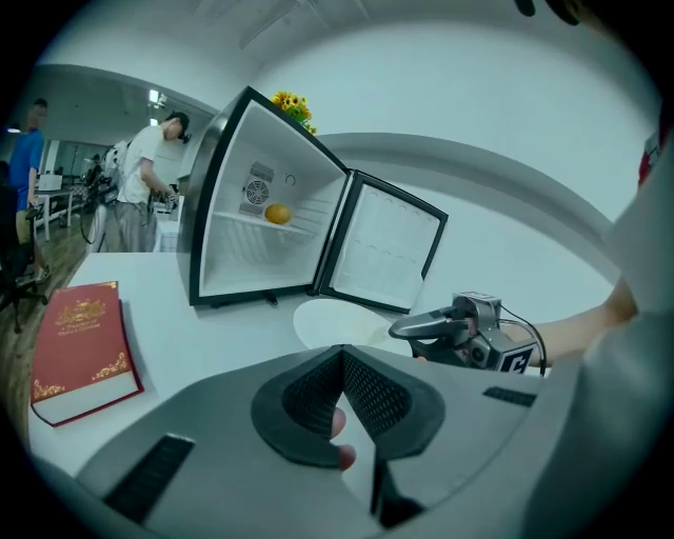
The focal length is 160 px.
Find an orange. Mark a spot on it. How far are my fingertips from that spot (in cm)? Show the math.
Where the fingertips would meet: pixel (349, 341), depth ≈ 11.0 cm
Orange: pixel (278, 213), depth ≈ 45.8 cm
Forward = object depth − fingertip depth = 45.8 − 11.0 = 34.8 cm
Right of the fingertips ≈ -19.4 cm
Down from the fingertips ≈ -22.3 cm
Distance = √(forward² + right² + down²) = √(34.8² + (-19.4)² + (-22.3)²) = 45.7 cm
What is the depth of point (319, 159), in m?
0.426
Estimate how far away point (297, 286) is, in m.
0.538
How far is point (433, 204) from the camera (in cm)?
60.1
